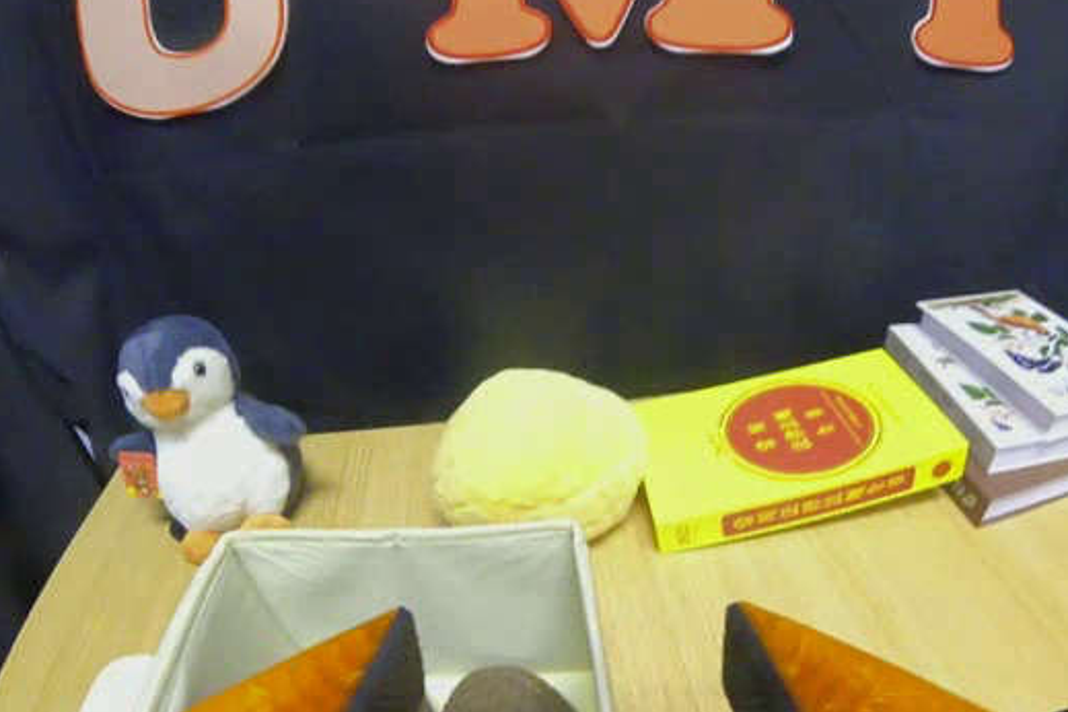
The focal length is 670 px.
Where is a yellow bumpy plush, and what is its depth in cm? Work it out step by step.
Location: (540, 457)
Edges: (442, 441), (645, 460)
Span in pixels = √((645 - 442)² + (460 - 441)²) = 204 px
Physical span ≈ 14.7 cm
Depth = focal length × physical span / span in pixels = 670 × 14.7 / 204 = 48.3 cm
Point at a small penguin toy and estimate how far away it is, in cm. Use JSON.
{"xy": [219, 437], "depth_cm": 48.5}
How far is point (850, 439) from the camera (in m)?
0.50
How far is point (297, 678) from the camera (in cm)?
10.8
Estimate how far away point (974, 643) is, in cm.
35.5
